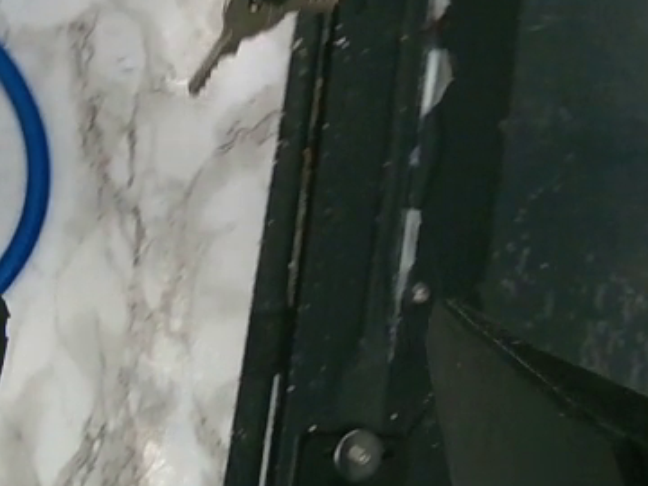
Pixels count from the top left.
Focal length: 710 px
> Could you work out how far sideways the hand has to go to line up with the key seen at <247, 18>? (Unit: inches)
0.3 to the right
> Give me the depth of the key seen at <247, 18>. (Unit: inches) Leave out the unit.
7.0
